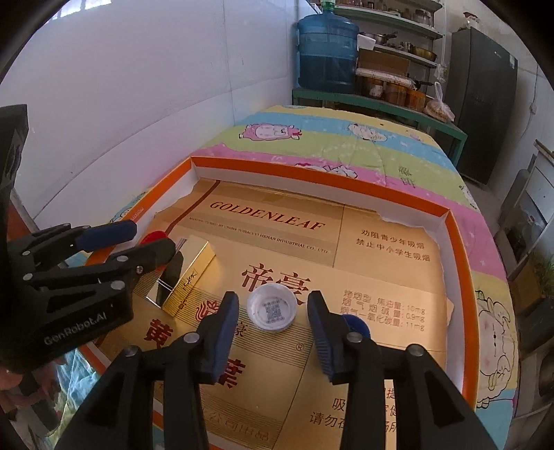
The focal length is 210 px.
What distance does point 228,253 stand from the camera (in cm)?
16.6

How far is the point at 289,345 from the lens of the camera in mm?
120

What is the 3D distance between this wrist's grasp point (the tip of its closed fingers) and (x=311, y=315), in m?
0.028

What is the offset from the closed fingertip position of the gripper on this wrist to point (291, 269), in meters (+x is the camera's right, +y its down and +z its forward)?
(0.011, -0.016, 0.025)

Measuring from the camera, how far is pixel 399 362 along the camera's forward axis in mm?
63

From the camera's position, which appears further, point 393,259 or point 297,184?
point 297,184

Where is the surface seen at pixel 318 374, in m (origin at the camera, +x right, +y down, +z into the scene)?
(0.026, 0.079, 0.108)

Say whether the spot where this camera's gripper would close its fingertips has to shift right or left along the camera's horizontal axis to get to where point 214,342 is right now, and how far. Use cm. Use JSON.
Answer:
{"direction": "left", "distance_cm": 2.5}

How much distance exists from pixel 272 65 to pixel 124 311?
2.464ft

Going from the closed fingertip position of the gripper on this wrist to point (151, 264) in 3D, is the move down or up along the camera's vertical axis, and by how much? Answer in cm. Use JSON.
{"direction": "up", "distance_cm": 2.3}

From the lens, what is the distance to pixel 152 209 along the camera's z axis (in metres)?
0.195

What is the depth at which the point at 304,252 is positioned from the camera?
16.6cm

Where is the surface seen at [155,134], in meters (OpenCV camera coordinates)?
(-0.178, -0.161, 0.250)

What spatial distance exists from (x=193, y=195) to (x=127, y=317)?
0.590 feet

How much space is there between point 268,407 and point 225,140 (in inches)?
15.26

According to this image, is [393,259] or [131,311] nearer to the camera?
[131,311]

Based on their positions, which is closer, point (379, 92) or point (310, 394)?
point (310, 394)

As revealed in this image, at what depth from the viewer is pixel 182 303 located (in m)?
0.139

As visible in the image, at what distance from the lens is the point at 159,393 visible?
0.314 ft

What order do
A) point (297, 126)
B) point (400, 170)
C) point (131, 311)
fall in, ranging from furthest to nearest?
point (297, 126) → point (400, 170) → point (131, 311)

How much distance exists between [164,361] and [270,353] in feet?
0.233

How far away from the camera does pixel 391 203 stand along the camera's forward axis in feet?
0.607

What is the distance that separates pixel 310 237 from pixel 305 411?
13.3 cm

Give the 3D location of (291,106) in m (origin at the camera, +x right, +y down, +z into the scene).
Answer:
(0.047, -0.397, 0.530)

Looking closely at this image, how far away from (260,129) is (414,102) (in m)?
0.799

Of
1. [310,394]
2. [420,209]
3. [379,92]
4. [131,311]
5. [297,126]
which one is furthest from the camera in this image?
[379,92]

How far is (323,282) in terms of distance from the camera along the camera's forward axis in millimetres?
146
